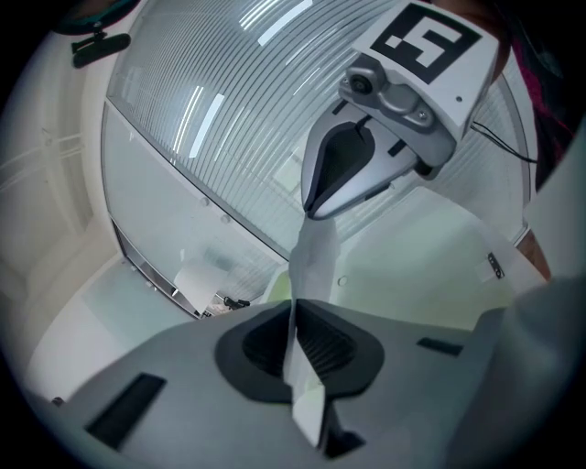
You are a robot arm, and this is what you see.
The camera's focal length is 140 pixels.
Next, the distance between the point at (244, 109) and the point at (396, 201). In centimeters, please. Answer in a sentence.
Answer: The estimated distance from the point at (396, 201) to the point at (244, 109) is 46.7 centimeters.
Next, the distance between the point at (261, 247) and the point at (330, 115). In centimeters, please. Answer in a sentence.
Answer: The estimated distance from the point at (330, 115) to the point at (261, 247) is 42.4 centimeters.
Next, the distance between the point at (338, 160) and the point at (271, 251). In centimeters, please. Answer in a sentence.
Answer: The estimated distance from the point at (271, 251) to the point at (338, 160) is 39.1 centimeters.
What's the z-distance of the point at (396, 201) from the camera, in centimeters? Answer in a sentence.
Answer: The z-distance from the camera to the point at (396, 201) is 32.4 centimeters.
what is distance of the point at (220, 237) to the camera
In centimeters, please. Answer in a sentence.
Answer: Looking through the camera, the point at (220, 237) is about 49.3 centimeters away.
Estimate depth: the point at (261, 247). In centimeters, please. Answer in a sentence.
Answer: Looking through the camera, the point at (261, 247) is about 46.8 centimeters away.
